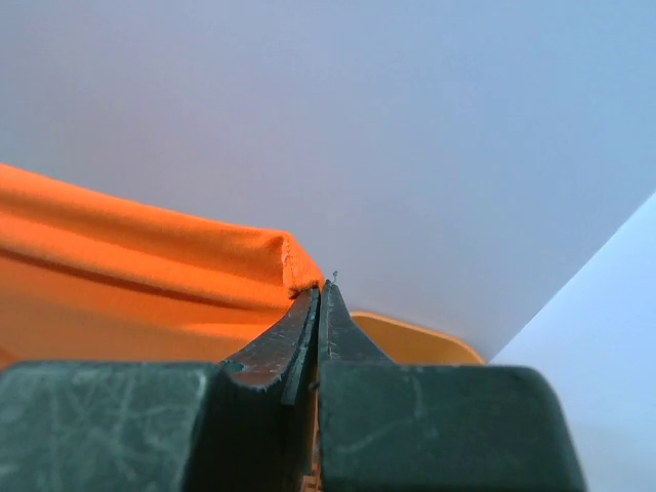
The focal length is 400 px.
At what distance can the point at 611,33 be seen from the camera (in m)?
0.364

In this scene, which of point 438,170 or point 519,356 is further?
point 519,356

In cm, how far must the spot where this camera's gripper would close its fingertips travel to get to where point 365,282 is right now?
45.7

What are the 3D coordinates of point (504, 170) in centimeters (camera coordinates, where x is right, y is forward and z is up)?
(19.4, 46.1, 8.4)

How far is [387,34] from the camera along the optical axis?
0.391m

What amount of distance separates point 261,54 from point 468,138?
0.240 meters

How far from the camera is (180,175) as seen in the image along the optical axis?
523 millimetres

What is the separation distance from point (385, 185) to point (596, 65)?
9.46 inches

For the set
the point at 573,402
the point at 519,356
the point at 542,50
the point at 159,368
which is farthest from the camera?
the point at 519,356

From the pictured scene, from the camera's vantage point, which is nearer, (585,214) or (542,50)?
(542,50)

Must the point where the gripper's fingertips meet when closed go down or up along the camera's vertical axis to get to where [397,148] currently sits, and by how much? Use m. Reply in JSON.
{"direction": "up", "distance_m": 0.128}

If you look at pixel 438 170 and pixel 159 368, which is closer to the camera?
pixel 159 368

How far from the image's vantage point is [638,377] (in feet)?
1.296

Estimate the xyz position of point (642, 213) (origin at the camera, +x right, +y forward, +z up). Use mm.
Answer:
(347, 452, 34)

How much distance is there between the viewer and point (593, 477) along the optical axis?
1.352 feet

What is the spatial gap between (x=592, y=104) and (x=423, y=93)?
0.169 metres

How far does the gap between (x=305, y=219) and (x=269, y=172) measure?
0.081 m

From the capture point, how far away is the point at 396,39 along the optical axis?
39.2 centimetres

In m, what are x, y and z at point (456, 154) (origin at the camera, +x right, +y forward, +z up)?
(0.137, 0.457, 0.102)

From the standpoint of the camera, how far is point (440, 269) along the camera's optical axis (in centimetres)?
56.7

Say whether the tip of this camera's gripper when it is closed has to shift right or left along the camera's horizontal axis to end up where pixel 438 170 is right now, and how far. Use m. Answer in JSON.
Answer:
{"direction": "right", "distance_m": 0.125}

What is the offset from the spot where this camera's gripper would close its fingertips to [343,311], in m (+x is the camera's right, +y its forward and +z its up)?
(0.008, -0.034, -0.001)

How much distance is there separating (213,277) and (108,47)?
1.312 feet

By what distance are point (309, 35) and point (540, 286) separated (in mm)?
443

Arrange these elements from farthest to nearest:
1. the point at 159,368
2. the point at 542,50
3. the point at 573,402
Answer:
the point at 573,402
the point at 542,50
the point at 159,368

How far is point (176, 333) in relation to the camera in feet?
0.565

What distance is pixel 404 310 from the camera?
0.630m
